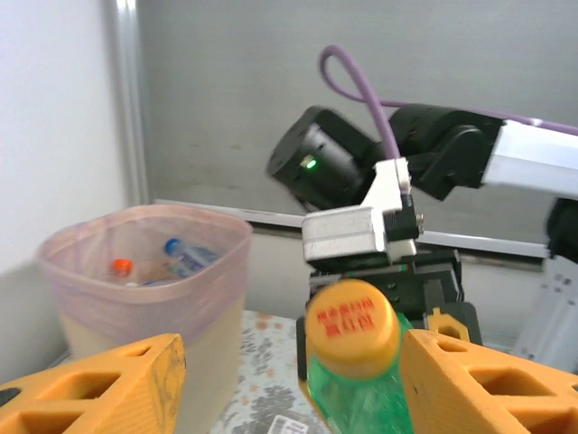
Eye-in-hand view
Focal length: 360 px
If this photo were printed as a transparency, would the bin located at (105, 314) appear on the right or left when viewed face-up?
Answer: left
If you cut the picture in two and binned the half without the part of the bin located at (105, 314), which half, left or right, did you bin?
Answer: right
